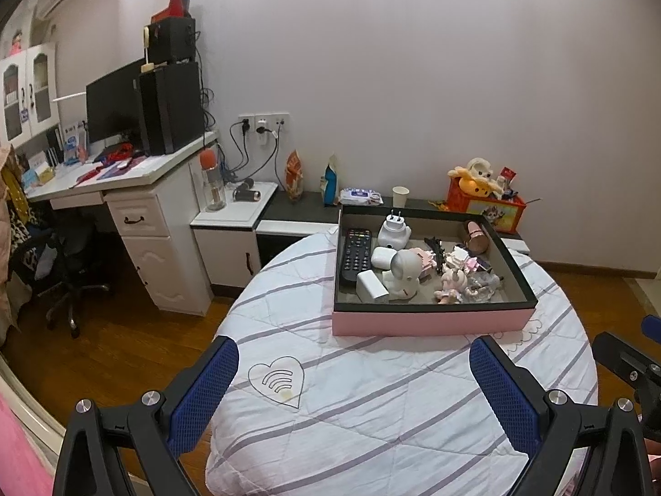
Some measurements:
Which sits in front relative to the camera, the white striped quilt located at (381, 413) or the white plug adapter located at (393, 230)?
the white striped quilt
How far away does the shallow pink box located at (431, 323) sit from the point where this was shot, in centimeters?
33.3 centimeters
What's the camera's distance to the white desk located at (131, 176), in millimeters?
728 millimeters
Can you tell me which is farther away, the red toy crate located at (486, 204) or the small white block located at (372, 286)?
the red toy crate
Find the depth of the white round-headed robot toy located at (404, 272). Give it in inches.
14.2 inches
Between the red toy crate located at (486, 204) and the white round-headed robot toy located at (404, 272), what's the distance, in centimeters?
91.3 centimeters
